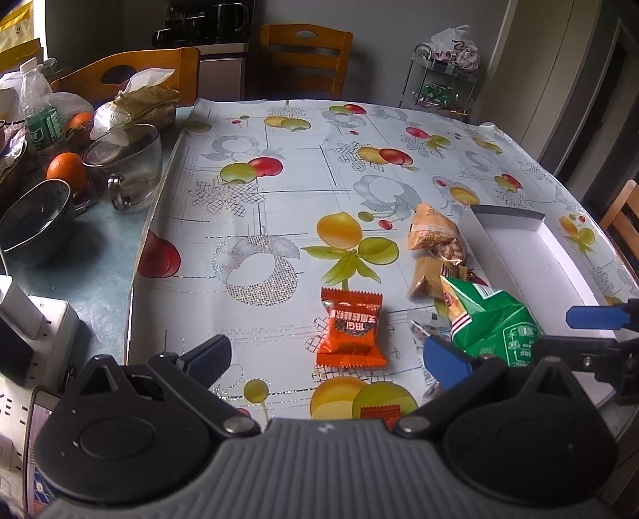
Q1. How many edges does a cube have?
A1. 12 edges

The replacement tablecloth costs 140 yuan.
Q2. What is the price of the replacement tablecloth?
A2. 140 yuan

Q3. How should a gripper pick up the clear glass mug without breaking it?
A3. Grip it gently and keep it upright

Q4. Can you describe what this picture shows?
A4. A robot gripper is over a table with a fruit-patterned cover, with small snack packets and an open white box on it, and glassware, oranges and chairs around.

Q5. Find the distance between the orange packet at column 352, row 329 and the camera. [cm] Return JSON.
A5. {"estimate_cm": 23.6}

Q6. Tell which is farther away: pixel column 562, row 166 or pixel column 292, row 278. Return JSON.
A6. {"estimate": "pixel column 562, row 166"}

